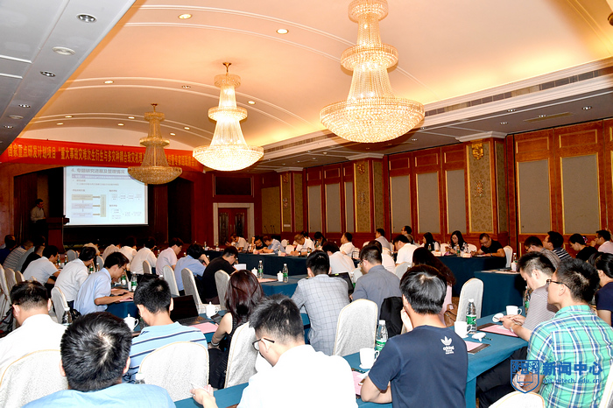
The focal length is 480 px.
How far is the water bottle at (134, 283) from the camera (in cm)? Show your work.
Edges: (133, 273), (133, 291)
True span ≈ 20.9 cm
Span in pixels = 291 − 273 = 18 px
Distance = focal length × true span / span in pixels = 480 × 20.9 / 18 = 557.3 cm
